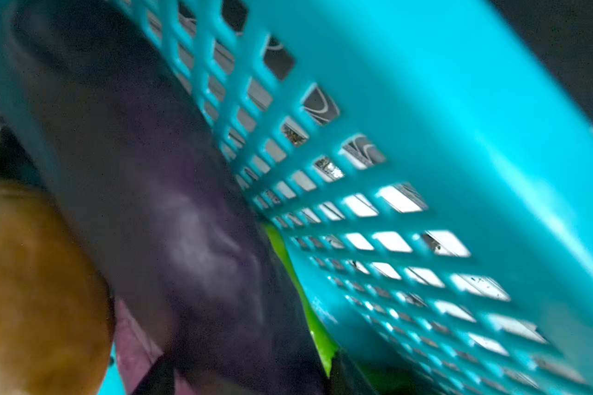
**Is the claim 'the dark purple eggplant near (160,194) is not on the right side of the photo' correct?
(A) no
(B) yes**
(B) yes

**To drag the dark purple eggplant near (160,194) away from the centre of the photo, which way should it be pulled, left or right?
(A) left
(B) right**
(A) left

